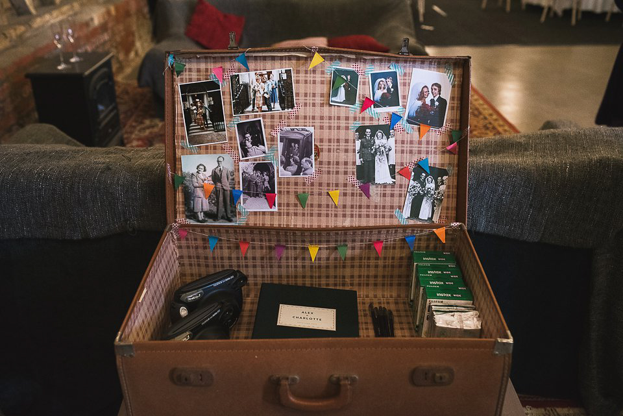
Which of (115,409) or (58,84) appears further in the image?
(58,84)

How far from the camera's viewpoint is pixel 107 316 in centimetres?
129

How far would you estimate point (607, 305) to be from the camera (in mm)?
1183

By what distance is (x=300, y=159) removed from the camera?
3.56 feet

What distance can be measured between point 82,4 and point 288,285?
3741 millimetres

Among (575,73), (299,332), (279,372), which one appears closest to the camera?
(279,372)

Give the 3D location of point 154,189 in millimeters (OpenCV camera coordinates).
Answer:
(-371, -44, 1139)

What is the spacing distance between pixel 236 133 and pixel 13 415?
1.00m

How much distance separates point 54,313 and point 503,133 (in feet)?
9.77

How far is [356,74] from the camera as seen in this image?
1.05 m

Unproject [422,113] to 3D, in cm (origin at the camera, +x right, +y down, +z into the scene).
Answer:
(25, -21, 106)

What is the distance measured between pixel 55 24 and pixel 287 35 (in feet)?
5.65

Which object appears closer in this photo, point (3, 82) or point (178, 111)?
point (178, 111)

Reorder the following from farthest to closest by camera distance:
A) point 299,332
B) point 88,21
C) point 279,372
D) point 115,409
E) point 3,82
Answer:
point 88,21
point 3,82
point 115,409
point 299,332
point 279,372

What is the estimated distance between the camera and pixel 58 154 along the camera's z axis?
1278 millimetres

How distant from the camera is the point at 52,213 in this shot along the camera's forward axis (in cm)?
115

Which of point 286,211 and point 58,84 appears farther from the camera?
point 58,84

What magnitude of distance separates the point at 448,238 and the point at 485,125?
2557mm

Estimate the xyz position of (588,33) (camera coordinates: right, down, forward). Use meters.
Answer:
(3.38, -2.13, 5.88)

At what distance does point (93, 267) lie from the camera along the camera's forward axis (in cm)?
123

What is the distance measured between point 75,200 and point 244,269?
0.43m

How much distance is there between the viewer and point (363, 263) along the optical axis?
1.17m

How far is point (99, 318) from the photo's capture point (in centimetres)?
129
